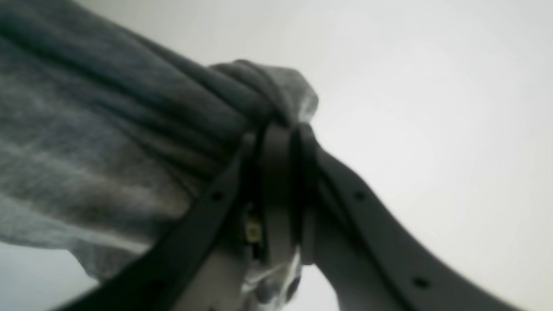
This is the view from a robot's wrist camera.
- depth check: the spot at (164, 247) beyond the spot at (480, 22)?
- no
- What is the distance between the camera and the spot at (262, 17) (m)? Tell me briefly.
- 0.42 meters, roughly.
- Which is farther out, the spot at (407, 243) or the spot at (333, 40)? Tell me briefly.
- The more distant is the spot at (333, 40).
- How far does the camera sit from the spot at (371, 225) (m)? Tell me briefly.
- About 0.07 meters from the camera.
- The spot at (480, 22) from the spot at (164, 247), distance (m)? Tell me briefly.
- Best guess: 0.45 meters.
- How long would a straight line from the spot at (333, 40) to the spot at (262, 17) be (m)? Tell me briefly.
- Just about 0.09 meters.
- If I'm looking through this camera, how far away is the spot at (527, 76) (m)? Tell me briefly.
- Roughly 0.42 meters.
